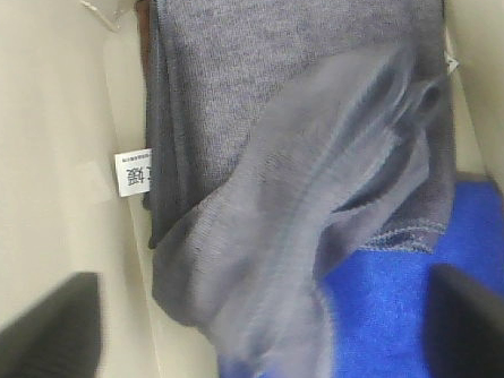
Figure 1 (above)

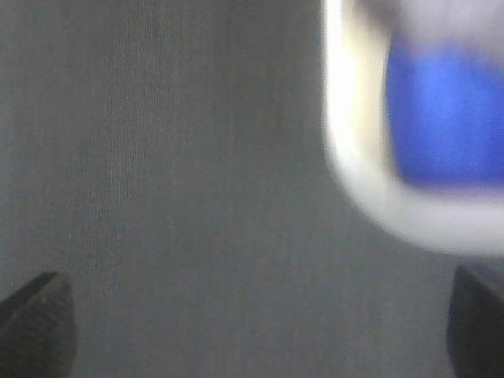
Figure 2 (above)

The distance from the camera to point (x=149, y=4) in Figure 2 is 17 inches.
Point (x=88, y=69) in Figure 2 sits 17 inches from the camera.
